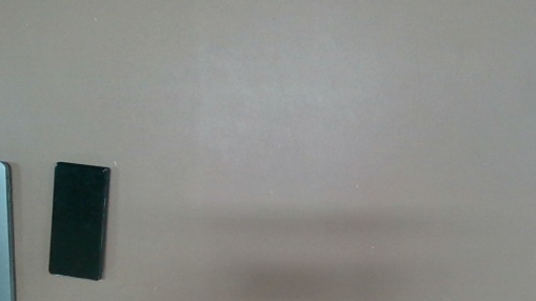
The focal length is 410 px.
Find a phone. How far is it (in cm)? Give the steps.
Pixel: (81, 185)
Opposite edges: (75, 276), (83, 164)
Apparent span = √((83 − 75)² + (276 − 164)²) = 112 px
Real span ≈ 15.5 cm
Depth = focal length × real span ÷ apparent span = 410 × 15.5 ÷ 112 = 56.7 cm
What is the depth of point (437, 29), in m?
0.516
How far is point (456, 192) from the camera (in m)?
0.545
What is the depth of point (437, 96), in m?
0.528
